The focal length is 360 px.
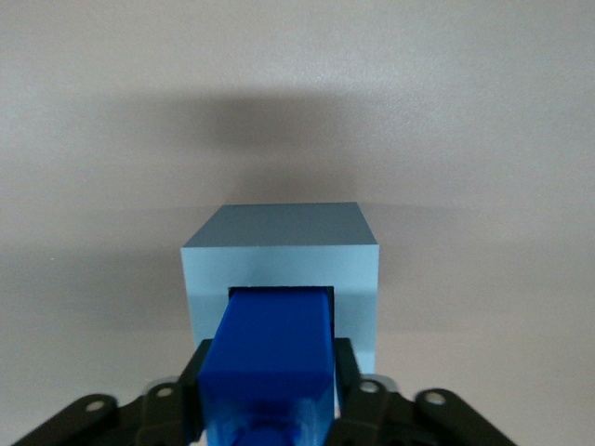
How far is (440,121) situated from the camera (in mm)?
222

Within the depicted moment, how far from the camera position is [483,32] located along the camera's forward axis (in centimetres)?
20.8

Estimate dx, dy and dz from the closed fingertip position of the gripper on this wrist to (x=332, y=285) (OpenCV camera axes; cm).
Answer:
(2.4, -2.4, 1.3)

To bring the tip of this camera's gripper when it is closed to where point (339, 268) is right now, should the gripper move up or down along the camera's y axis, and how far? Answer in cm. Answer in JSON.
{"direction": "up", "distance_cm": 3.2}

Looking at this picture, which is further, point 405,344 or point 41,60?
point 405,344

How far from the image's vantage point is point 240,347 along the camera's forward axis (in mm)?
131

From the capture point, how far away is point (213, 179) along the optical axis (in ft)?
0.773

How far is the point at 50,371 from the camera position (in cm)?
28.2

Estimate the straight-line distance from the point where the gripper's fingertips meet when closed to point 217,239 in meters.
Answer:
0.059

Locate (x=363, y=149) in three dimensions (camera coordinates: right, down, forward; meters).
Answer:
(0.040, -0.047, 0.228)

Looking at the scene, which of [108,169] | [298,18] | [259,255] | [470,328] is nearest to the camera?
[259,255]

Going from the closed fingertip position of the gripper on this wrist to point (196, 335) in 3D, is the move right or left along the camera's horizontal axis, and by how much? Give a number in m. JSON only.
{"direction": "left", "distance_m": 0.042}

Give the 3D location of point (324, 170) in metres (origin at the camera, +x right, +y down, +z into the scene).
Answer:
(0.015, -0.034, 0.232)

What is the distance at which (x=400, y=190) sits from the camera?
0.235 metres

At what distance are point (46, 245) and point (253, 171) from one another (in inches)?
6.22

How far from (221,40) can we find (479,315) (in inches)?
10.04

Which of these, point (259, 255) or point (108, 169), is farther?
point (108, 169)

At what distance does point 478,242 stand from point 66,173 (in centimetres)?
28.2

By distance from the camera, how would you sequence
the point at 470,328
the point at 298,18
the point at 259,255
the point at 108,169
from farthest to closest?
the point at 470,328 → the point at 108,169 → the point at 298,18 → the point at 259,255

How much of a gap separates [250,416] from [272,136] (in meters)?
0.162

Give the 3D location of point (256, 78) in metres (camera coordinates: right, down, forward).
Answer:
(-0.028, -0.088, 0.217)

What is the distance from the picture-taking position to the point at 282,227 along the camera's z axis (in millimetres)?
191

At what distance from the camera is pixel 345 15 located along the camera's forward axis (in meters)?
0.207

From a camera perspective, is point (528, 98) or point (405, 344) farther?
point (405, 344)

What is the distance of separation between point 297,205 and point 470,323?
0.513ft

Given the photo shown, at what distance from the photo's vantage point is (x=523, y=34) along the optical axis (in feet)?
0.683

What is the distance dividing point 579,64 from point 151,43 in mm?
257
